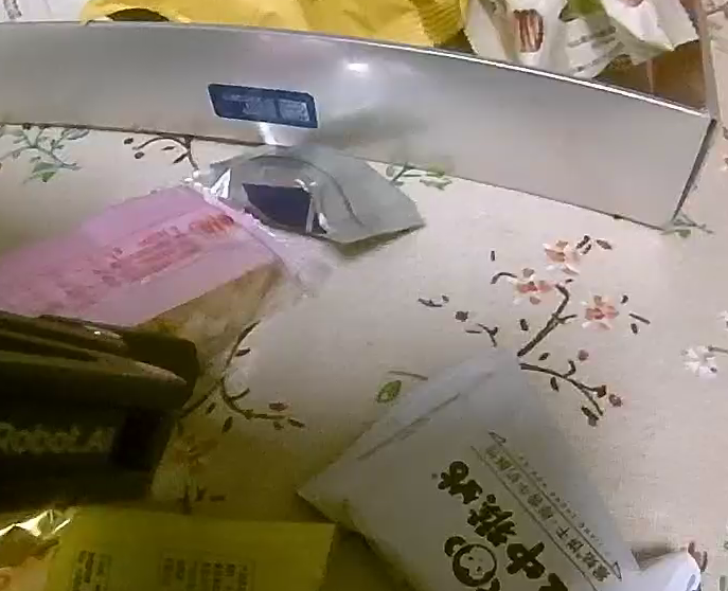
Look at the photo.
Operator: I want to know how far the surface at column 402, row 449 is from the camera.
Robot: 171 millimetres
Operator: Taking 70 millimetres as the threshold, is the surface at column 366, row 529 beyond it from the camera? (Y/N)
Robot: Y
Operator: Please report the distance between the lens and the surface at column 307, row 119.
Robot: 228 millimetres
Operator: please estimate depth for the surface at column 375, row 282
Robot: 212 millimetres
